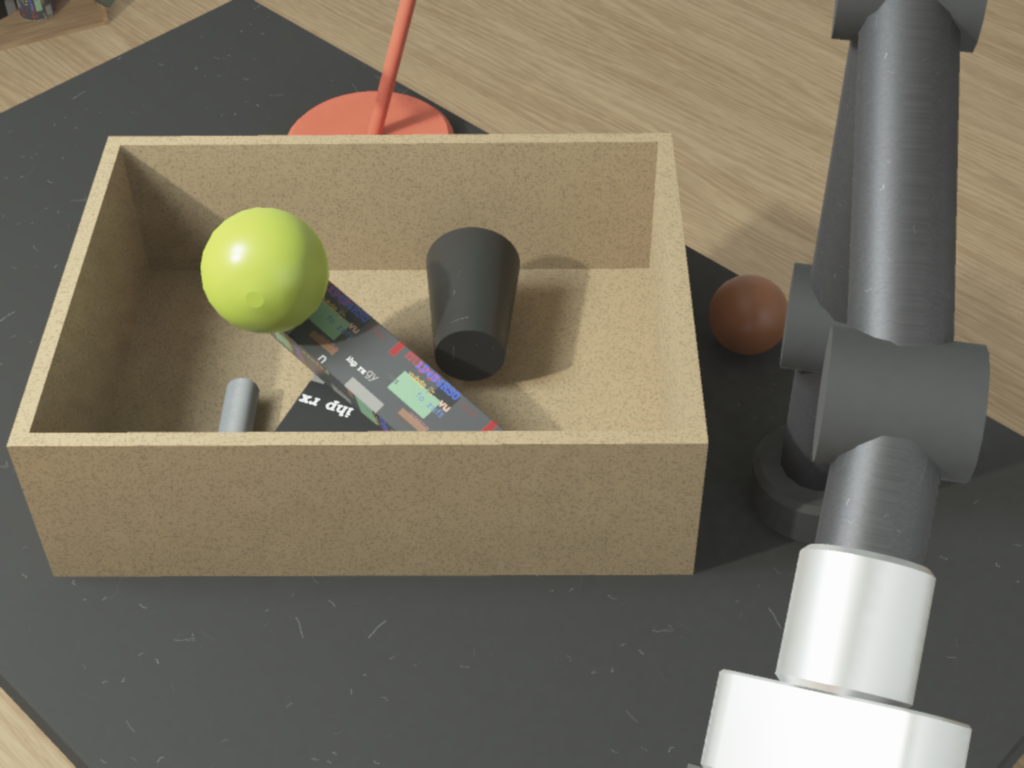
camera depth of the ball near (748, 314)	1.05m
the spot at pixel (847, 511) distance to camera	0.65m
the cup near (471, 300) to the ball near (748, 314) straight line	0.19m
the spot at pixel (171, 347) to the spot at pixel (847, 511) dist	0.60m
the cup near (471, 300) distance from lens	1.04m
